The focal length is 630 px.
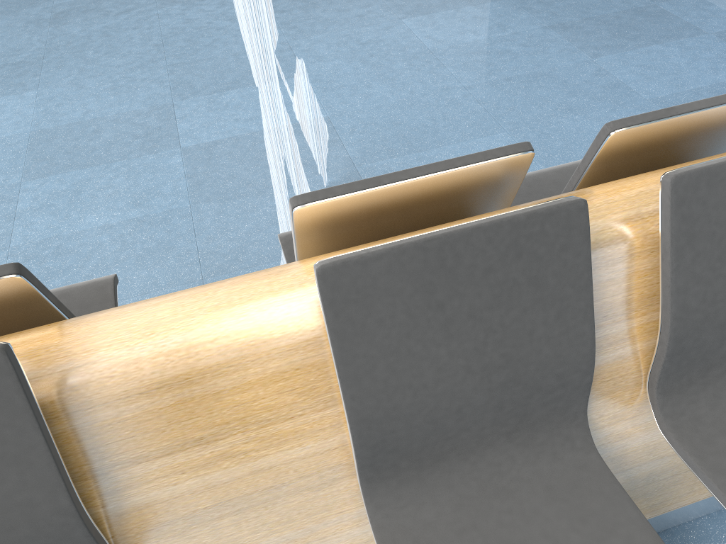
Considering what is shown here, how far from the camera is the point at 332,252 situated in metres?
1.22

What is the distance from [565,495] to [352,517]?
0.43 metres

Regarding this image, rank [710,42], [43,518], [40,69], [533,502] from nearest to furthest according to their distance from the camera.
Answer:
[43,518], [533,502], [710,42], [40,69]

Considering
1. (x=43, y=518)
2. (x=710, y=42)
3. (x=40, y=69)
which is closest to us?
(x=43, y=518)

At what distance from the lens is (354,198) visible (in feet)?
3.85

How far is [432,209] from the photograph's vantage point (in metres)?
1.31

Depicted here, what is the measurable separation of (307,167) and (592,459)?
1908 mm

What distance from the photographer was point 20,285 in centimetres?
109

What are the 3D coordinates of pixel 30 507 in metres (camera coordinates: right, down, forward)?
(-0.54, 0.38, 1.02)

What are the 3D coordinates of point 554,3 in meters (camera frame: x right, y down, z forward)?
(1.21, -1.70, 3.99)

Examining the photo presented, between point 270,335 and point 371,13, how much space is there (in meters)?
3.49

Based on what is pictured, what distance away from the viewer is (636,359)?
1.33 m

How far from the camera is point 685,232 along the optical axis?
45.7 inches

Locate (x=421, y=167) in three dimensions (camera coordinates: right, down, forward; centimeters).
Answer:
(11, -20, 119)

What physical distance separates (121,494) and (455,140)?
221 centimetres

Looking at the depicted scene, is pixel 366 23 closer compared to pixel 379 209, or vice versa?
pixel 379 209

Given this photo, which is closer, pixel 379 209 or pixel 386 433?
pixel 386 433

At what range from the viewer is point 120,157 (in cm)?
301

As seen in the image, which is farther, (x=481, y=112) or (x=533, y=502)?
(x=481, y=112)

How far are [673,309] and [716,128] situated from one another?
45cm

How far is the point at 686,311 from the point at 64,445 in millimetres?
1168

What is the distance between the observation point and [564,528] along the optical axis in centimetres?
118

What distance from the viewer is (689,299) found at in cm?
121
